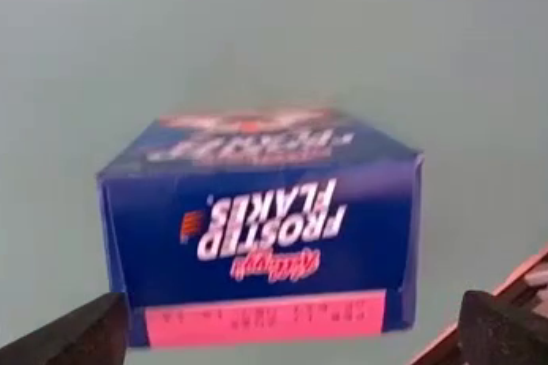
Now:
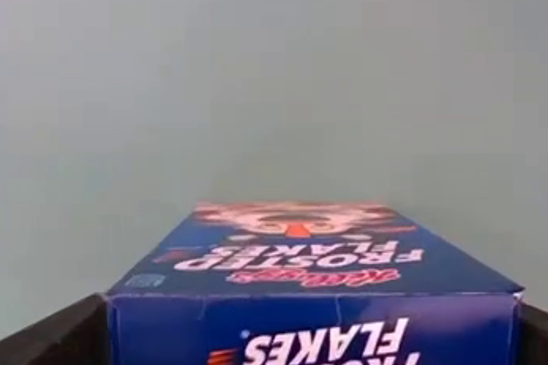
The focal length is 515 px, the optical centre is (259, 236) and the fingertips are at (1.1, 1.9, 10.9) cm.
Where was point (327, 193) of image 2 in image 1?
[272, 99]
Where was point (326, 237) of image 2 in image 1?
[273, 129]
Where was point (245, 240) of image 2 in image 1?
[206, 135]
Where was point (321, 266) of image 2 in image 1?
[269, 150]
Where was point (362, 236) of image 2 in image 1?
[304, 127]
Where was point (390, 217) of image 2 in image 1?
[331, 114]
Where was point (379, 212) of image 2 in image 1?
[322, 112]
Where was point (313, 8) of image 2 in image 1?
out of view
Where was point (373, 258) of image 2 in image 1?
[312, 142]
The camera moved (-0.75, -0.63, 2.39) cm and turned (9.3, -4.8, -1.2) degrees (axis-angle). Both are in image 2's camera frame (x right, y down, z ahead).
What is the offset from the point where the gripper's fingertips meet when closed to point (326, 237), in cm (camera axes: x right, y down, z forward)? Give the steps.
Same point in image 1: (273, 129)
Lens distortion: small
Corrected for the turn = (273, 129) rotated by (-9.3, 4.8, 1.2) degrees = (317, 215)
Shift in y = 215 - 237 = -22 px
Pixels from centre = 215 - 236 = -21 px
Depth = (focal length * move down - pixels from centre * move ahead) / shift = (515 * (-0.63) - (-21) * 2.39) / (-22) = (-324.45 - (-50.19)) / (-22) = -274.26 / (-22) = 12.5 cm
Right of the camera = (x - centre x) * depth / focal length = (326 - 259) * 12.5 / 515 = 1.6 cm
Down from the camera = (y - centre y) * depth / focal length = (237 - 236) * 12.5 / 515 = 0.0 cm
Offset = (right, down, depth) - fingertips = (1.6, 0.0, 12.5) - (1.1, 1.9, 10.9) = (0.5, -1.9, 1.6) cm
Would closing now pinch that exact spot? no
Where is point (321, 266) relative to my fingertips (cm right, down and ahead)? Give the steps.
Same point in image 1: (269, 150)
Lens distortion: small
Corrected for the turn = (269, 150) rotated by (-9.3, 4.8, 1.2) degrees = (313, 235)
Shift in y = 235 - 266 = -31 px
Pixels from centre = 235 - 236 = -1 px
Depth = (focal length * move down - pixels from centre * move ahead) / shift = (515 * (-0.63) - (-1) * 2.39) / (-31) = (-324.45 - (-2.39)) / (-31) = -322.06 / (-31) = 10.4 cm
Right of the camera = (x - centre x) * depth / focal length = (321 - 259) * 10.4 / 515 = 1.3 cm
Down from the camera = (y - centre y) * depth / focal length = (266 - 236) * 10.4 / 515 = 0.6 cm
Offset = (right, down, depth) - fingertips = (1.3, 0.6, 10.4) - (1.1, 1.9, 10.9) = (0.2, -1.3, -0.5) cm
Would closing now pinch that exact spot? maybe
